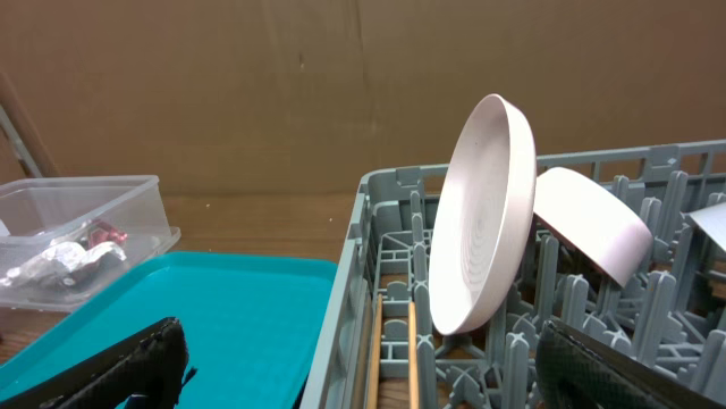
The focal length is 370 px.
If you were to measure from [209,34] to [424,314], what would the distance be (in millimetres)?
568

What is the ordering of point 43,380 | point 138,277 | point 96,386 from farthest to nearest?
1. point 138,277
2. point 43,380
3. point 96,386

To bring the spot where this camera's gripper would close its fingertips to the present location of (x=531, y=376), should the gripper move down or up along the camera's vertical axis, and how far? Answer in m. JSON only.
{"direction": "down", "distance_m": 0.089}

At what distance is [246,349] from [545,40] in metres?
0.523

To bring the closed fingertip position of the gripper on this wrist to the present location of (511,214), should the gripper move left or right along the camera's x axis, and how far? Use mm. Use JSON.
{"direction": "right", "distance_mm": 85}

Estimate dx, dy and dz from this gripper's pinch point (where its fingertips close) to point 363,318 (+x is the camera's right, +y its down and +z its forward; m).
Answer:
(0.003, 0.058, 0.200)

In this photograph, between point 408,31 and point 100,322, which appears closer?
point 100,322

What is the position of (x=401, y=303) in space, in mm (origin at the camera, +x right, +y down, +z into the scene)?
(40, 99, 359)

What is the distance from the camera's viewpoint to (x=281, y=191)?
697 millimetres

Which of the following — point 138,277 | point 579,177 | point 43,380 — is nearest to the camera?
point 579,177

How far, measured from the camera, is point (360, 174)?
640 mm

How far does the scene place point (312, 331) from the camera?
36.0 cm

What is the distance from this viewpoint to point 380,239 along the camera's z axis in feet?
1.528

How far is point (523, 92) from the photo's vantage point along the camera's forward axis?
1.713 ft

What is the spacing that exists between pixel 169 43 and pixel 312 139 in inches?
11.51

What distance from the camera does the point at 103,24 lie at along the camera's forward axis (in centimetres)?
63.8

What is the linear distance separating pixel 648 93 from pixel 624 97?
27 mm

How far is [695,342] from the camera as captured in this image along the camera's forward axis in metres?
0.283

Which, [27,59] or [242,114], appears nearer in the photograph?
[242,114]

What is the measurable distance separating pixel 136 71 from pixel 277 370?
613mm

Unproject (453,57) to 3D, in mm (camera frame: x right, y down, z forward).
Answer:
(134, -207, 524)

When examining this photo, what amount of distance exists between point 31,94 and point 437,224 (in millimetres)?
879

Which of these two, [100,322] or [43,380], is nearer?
[43,380]

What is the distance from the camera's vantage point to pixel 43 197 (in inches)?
24.40

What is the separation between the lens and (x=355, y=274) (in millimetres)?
310

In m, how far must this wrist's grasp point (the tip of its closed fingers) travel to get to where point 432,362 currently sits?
0.142

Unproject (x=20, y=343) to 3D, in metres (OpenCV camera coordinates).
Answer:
(-0.374, 0.156, 0.403)
